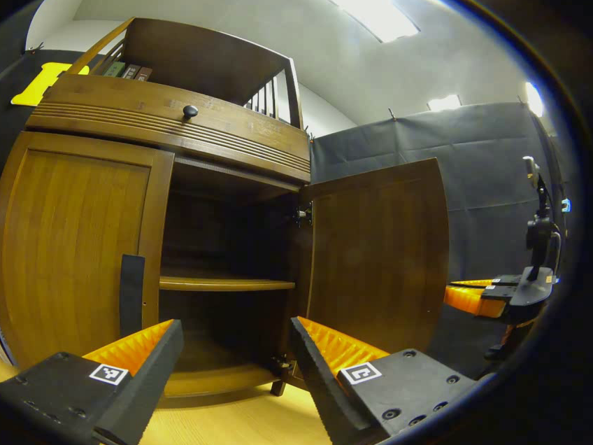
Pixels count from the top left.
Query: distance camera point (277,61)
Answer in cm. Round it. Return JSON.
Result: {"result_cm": 63}
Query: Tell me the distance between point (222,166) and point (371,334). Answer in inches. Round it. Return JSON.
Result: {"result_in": 16}
